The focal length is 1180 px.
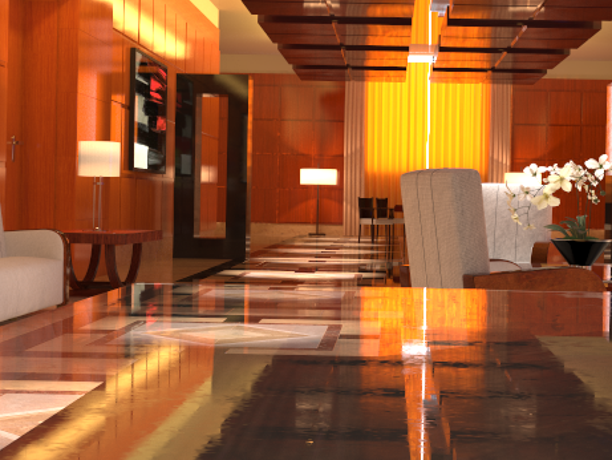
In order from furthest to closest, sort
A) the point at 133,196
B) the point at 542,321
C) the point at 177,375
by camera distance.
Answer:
the point at 133,196
the point at 542,321
the point at 177,375

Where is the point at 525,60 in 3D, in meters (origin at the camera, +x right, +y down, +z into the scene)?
(3.76, -2.91, 19.94)

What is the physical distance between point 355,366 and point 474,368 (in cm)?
7

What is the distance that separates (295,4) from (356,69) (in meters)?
7.38

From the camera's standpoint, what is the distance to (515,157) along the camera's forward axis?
27.2m

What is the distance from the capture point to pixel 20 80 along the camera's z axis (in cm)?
1116

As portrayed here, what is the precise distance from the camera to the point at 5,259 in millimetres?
7829

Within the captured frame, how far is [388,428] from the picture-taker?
48cm

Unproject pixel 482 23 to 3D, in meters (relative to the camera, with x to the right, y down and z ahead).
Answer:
(2.46, -2.88, 16.24)

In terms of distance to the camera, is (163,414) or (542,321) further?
(542,321)

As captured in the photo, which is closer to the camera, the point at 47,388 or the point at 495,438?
the point at 495,438

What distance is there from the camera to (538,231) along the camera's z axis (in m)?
7.64

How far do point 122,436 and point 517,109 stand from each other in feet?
89.4

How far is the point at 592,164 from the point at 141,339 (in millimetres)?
5771

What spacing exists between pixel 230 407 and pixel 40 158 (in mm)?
10979

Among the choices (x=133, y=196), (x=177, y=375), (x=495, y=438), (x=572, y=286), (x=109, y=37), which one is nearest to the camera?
(x=495, y=438)

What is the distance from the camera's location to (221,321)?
2.91 feet

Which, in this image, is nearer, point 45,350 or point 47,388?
point 47,388

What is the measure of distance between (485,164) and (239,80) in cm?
1231

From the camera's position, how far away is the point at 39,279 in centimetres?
793

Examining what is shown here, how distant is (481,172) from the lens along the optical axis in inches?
1067

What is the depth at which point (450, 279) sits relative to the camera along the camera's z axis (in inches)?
174

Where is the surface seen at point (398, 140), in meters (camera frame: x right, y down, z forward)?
(2.17, -2.08, 27.23)
